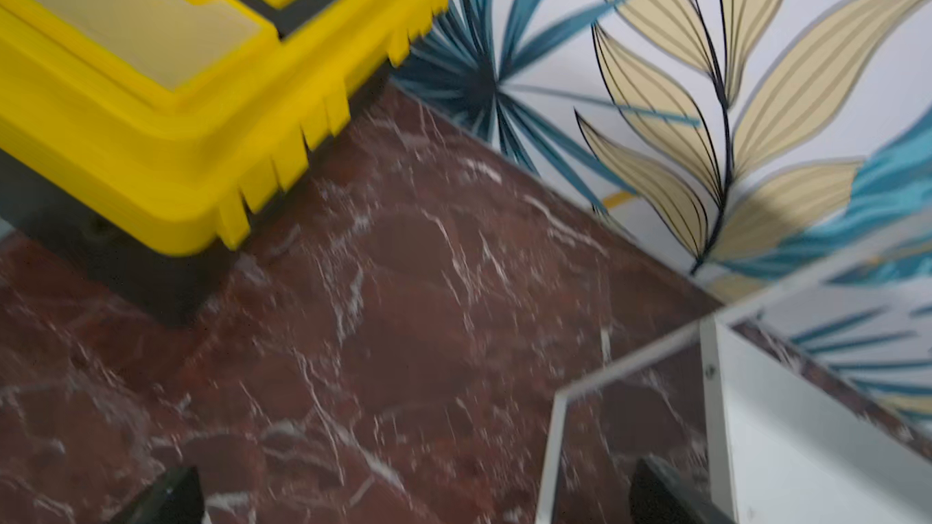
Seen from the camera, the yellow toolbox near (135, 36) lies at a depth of 8.2 in.
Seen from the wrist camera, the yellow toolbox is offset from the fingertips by 5.0 in to the left.
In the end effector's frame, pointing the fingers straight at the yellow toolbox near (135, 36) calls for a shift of 5.0 in to the left and 2.5 in up.
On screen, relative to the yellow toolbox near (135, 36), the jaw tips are lower.
